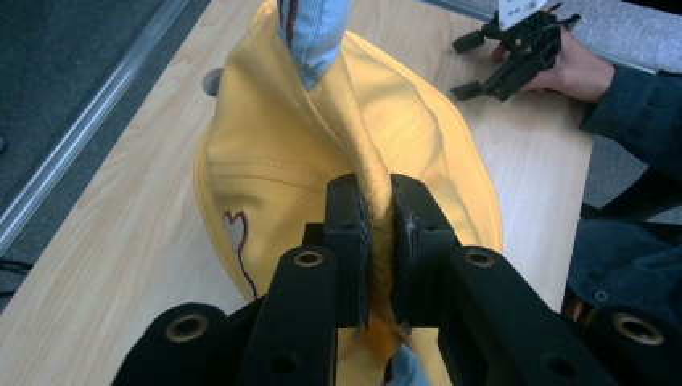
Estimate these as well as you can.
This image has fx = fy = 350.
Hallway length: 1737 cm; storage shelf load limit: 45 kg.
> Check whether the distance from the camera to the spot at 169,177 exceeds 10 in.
yes
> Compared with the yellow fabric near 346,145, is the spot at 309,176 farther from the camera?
yes
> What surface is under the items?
They are on a light wood-grain table.
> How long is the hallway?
The hallway is 1737 cm long.
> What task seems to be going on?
The gripper seems to be grasping and handling a yellow fabric item.
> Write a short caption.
A black gripper pinches a yellow fabric item on a wooden table.
